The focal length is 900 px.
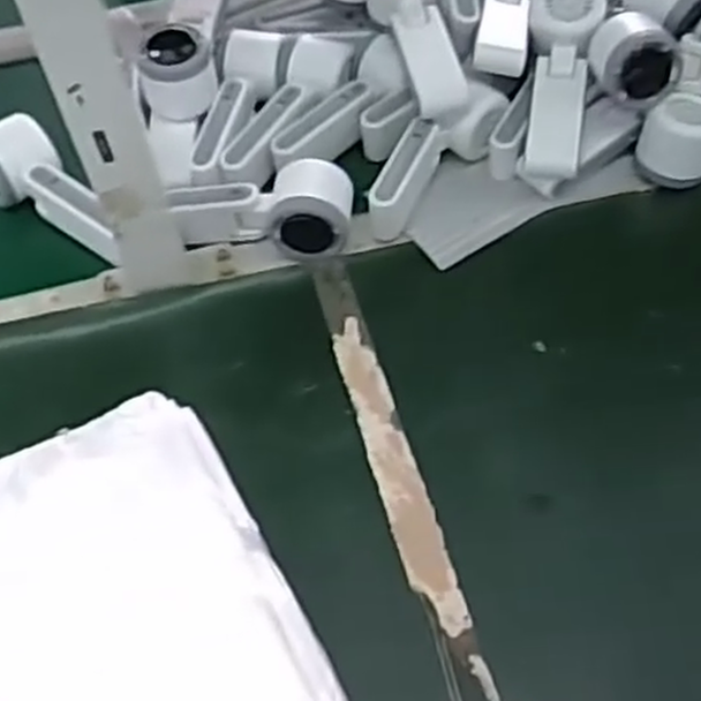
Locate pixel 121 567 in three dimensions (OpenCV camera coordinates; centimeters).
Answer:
(-12.4, 11.8, 50.3)

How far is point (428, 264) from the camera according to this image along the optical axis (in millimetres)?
665

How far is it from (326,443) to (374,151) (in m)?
0.266

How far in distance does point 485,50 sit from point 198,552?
16.98 inches

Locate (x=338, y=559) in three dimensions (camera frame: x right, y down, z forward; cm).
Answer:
(-0.7, 12.3, 53.4)

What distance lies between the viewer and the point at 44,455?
0.539 metres

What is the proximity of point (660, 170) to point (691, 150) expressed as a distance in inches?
1.05

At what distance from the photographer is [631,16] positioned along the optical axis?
0.669 m

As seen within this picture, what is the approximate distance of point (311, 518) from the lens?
553 millimetres

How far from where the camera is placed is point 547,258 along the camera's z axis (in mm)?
659

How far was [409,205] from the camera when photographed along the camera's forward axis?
689 mm

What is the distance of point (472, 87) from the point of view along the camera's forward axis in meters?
0.701

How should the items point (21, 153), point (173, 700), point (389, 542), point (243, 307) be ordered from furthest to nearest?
point (21, 153) > point (243, 307) > point (389, 542) > point (173, 700)

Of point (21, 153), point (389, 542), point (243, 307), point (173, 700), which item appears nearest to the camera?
point (173, 700)

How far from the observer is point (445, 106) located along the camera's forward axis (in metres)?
0.681

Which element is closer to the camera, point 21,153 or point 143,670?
point 143,670

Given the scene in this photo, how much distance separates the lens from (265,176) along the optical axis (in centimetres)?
70.0

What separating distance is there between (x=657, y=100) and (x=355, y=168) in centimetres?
24.2

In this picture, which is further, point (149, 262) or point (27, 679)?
point (149, 262)

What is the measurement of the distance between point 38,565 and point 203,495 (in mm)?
94

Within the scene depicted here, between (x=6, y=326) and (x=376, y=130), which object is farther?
(x=376, y=130)

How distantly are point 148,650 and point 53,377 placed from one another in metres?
0.213

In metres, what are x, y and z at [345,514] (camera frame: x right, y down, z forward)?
(-0.003, 0.100, 0.551)
